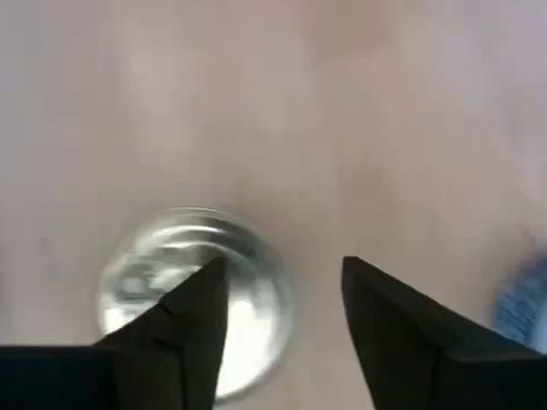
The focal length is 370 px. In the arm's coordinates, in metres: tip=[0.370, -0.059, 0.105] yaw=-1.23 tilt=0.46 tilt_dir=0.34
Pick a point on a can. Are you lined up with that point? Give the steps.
Can: at (246, 324)
Going straight down, the gripper lands at: (266, 264)
Error right in the picture: about -0.011 m
Error up in the picture: about -0.032 m
Picture right, in the arm's axes = (cos(yaw), sin(yaw)) = (cos(-1.23), sin(-1.23)) = (0.334, -0.942)
Picture up, in the arm's axes = (-sin(yaw), cos(yaw)) = (0.942, 0.334)
Move = error right * picture right + error up * picture up = -0.011 * (0.334, -0.942) + (-0.032) * (0.942, 0.334) = (-0.034, 0.000) m
New position = tip + move = (0.370, -0.059) + (-0.034, 0.000) = (0.336, -0.059) m
Length of the move = sqrt((-0.034)^2 + 0.000^2) = 0.034 m
Lined up (within 0.02 m)? 0.034 >= 0.02, so no
